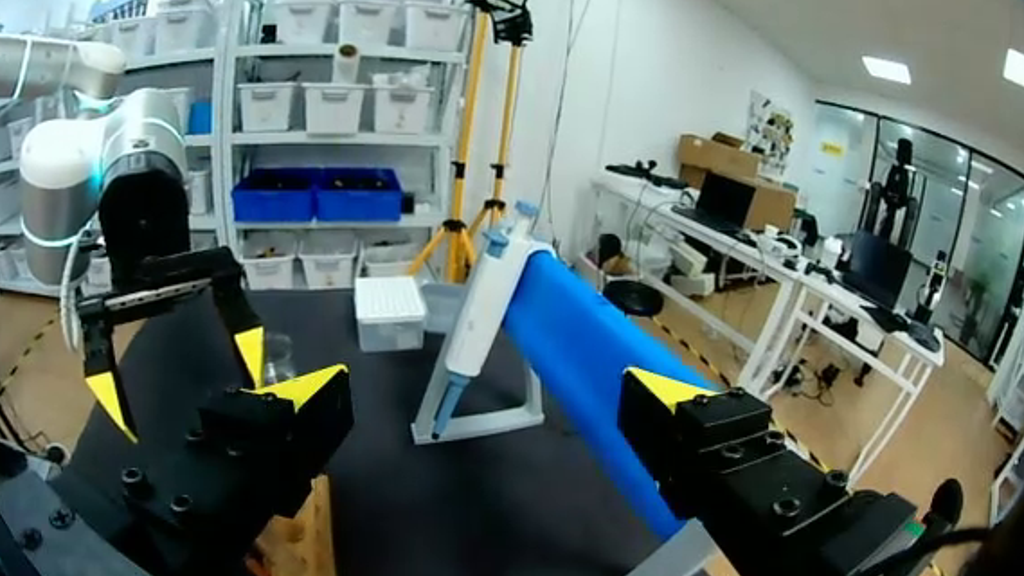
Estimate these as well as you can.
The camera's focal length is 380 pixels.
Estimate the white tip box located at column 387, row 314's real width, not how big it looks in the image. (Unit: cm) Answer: approx. 10.8 cm
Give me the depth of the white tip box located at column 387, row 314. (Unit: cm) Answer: approx. 54.0 cm
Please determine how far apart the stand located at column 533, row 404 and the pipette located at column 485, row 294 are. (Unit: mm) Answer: approx. 232 mm
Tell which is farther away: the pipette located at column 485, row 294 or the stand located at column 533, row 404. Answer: the stand
